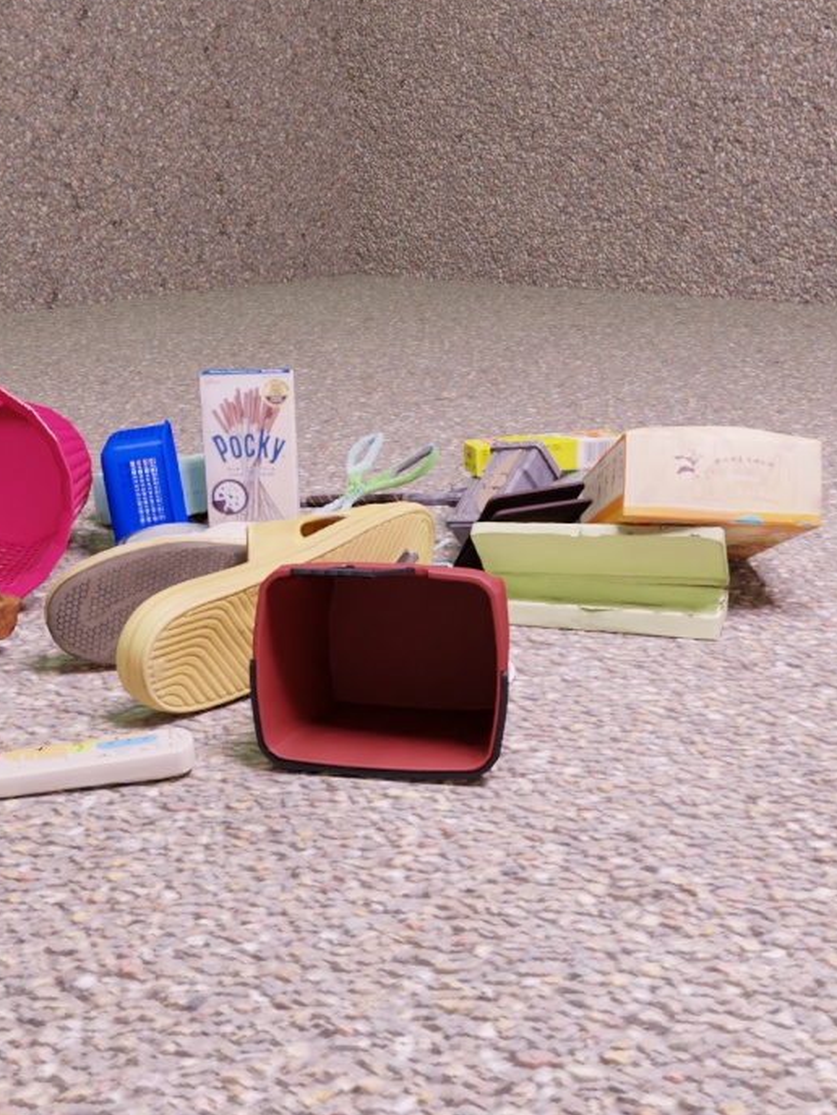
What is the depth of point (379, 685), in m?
0.768
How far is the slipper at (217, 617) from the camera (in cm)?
99.7
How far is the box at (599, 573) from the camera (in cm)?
109.6
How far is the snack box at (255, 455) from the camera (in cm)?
133.2
